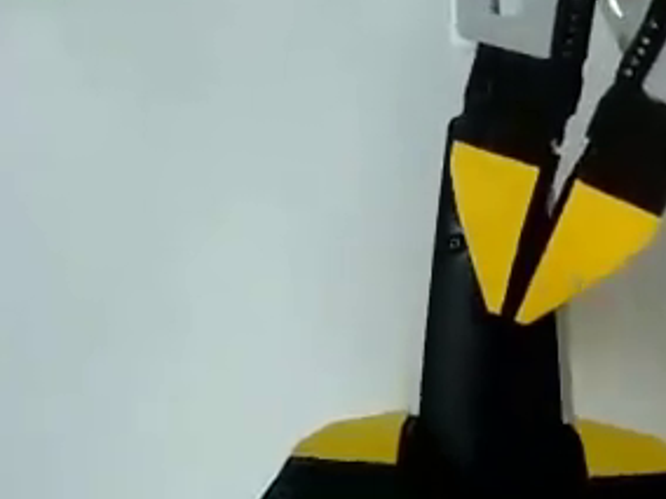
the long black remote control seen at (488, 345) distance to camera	13.0 cm
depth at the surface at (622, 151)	9.0 cm
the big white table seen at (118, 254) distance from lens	19.5 cm
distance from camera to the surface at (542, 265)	11.2 cm
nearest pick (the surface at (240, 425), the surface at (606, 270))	the surface at (606, 270)
